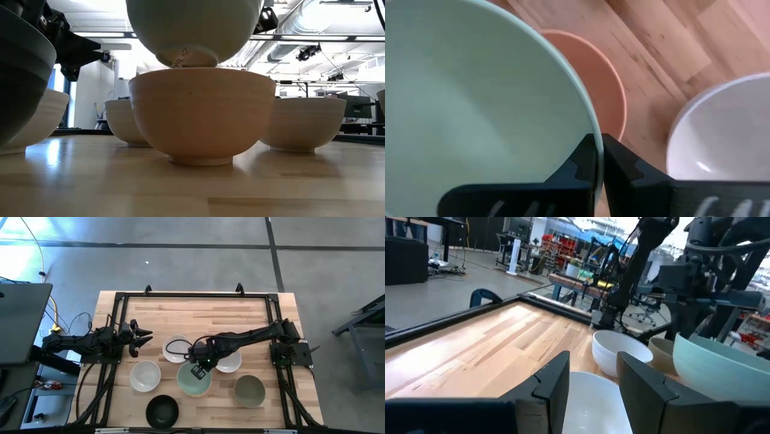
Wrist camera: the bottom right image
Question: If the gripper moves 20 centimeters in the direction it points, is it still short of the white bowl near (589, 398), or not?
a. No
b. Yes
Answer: a.

